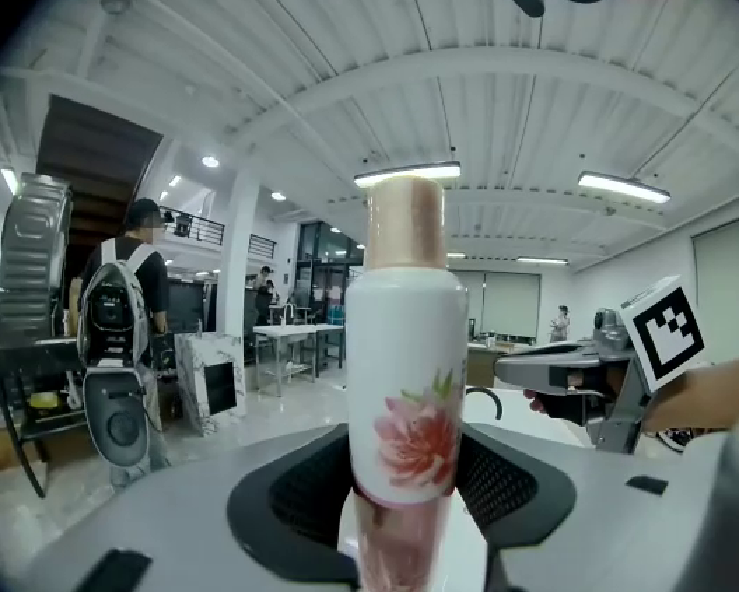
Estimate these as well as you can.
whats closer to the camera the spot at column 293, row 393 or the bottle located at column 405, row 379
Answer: The bottle located at column 405, row 379 is nearer.
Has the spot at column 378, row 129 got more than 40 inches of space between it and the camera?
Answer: yes
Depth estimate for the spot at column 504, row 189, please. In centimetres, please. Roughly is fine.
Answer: Around 239 centimetres.
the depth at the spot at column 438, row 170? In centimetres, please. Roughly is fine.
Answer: Somewhere near 192 centimetres.
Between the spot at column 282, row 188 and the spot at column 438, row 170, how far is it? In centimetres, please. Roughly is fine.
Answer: I'd say 195 centimetres.
